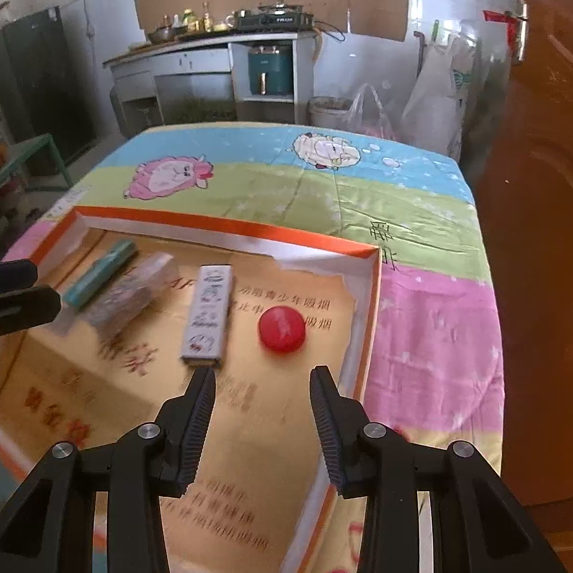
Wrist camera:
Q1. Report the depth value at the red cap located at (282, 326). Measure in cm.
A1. 18.0 centimetres

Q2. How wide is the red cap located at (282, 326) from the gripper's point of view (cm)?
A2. 2.9 centimetres

